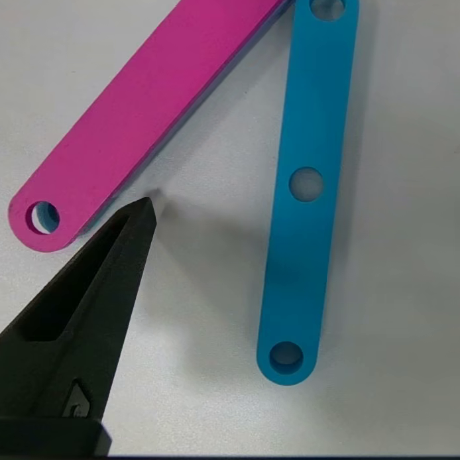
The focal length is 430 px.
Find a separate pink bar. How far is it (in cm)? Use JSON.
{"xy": [221, 13], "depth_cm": 11.7}
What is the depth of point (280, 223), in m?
0.123
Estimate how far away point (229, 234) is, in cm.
13.3
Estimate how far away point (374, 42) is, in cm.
12.9
